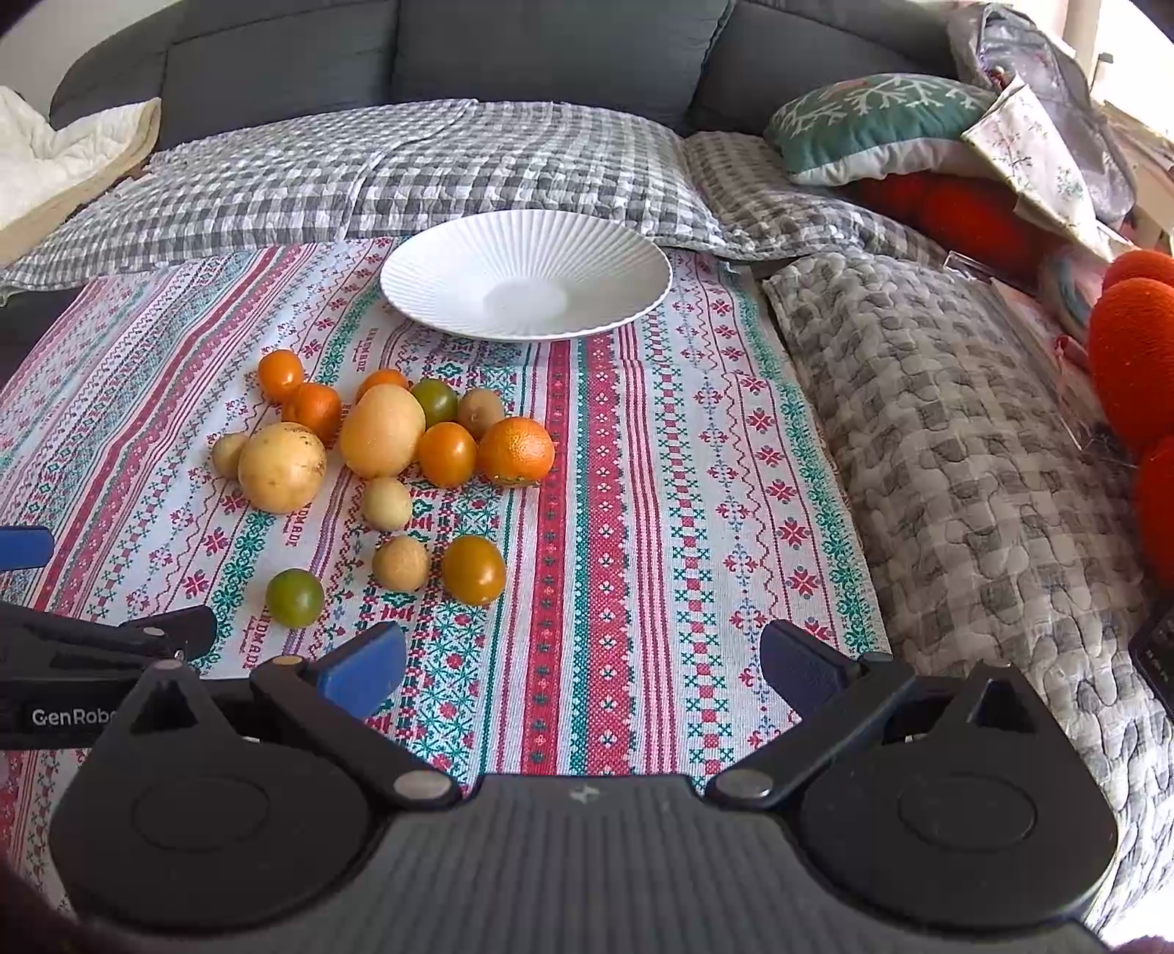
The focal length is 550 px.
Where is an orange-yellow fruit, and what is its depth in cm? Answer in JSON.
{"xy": [515, 455], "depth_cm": 26.7}
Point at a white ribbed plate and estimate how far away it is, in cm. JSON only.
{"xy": [515, 273], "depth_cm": 42.0}
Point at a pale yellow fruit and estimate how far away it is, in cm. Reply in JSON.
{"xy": [283, 459], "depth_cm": 25.0}
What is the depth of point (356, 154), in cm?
48.0
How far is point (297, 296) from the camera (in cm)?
39.2
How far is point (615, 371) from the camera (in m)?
0.337
